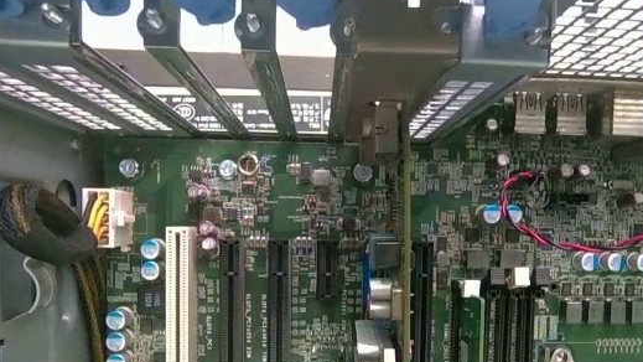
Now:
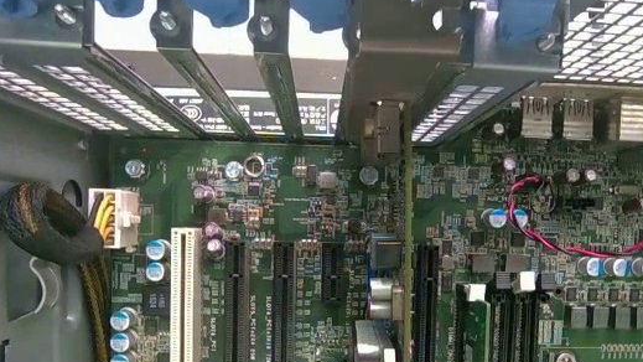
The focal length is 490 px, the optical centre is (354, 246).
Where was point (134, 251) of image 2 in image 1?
[129, 250]
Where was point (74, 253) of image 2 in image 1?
[68, 253]
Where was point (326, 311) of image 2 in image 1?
[321, 309]
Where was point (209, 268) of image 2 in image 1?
[205, 266]
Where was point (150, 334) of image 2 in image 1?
[146, 333]
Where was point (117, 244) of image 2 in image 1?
[111, 244]
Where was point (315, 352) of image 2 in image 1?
[311, 350]
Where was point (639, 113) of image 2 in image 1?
[632, 107]
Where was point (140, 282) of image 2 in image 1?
[136, 281]
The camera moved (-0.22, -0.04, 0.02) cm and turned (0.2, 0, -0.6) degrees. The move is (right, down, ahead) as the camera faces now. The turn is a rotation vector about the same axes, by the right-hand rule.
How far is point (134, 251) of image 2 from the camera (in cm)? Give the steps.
Match in image 1: (129, 250)
Lens distortion: small
Corrected for the turn = (129, 250) rotated by (-0.2, 0, 0.6) degrees = (129, 249)
Shift in x = 129 - 134 = -5 px, too small to triangulate
Estimated depth ≈ 20.6 cm
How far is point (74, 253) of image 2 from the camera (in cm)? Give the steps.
Match in image 1: (68, 253)
Lens distortion: small
Corrected for the turn = (68, 253) rotated by (-0.2, 0, 0.6) degrees = (68, 252)
Shift in x = 68 - 74 = -6 px, too small to triangulate
Estimated depth ≈ 15.5 cm
